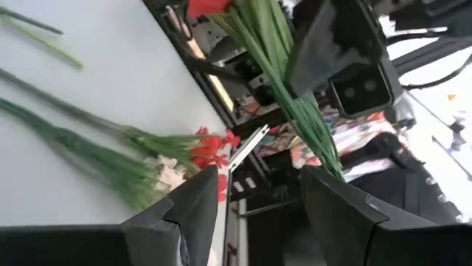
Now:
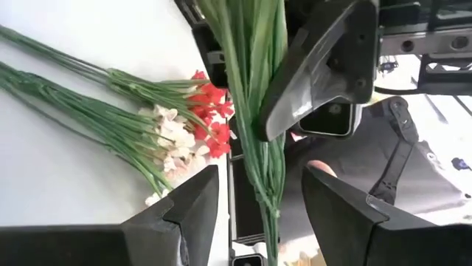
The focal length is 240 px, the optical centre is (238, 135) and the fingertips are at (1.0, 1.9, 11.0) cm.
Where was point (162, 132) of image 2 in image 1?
[161, 178]
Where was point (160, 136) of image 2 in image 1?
[159, 180]
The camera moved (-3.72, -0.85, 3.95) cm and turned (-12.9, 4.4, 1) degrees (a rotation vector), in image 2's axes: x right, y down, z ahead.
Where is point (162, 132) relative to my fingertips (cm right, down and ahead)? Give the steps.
Match in image 1: (161, 178)
Lens distortion: small
Without the rotation = (161, 178) rotated by (12.9, -4.4, -1) degrees = (142, 125)
Shift in x = 142 − 162 = -20 px
Pixels from centre = 142 − 238 = -96 px
Depth = (focal length × move right − pixels from centre × move ahead) / shift = (240 × (-3.72) − (-96) × 3.95) / (-20) = (-892.8 − (-379.2)) / (-20) = -513.6 / (-20) = 25.7 cm
Right of the camera = (x − centre x) × depth / focal length = (162 − 238) × 25.7 / 240 = -8.1 cm
Down from the camera = (y − centre y) × depth / focal length = (132 − 135) × 25.7 / 240 = -0.3 cm
Offset = (right, down, depth) − fingertips = (-8.1, -0.3, 25.7) − (1.0, 1.9, 11.0) = (-9.1, -2.2, 14.7) cm
Between the fingers? no
